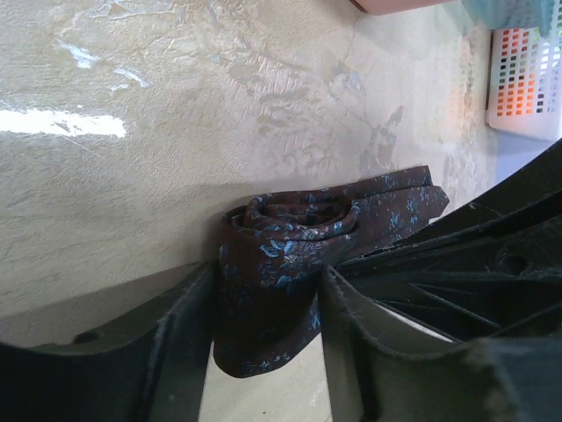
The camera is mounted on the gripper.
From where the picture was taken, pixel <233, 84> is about 15.3 cm away.
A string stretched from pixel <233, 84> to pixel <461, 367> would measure 14.4 cm.
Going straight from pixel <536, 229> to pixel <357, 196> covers 11.6 cm.
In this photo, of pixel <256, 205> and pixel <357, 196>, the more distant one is pixel <357, 196>.
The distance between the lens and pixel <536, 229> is 13.1 cm.
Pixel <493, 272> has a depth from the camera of 13.5 cm.
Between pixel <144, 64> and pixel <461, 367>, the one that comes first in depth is pixel <461, 367>.
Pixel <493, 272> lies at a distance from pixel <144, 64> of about 15.3 cm.
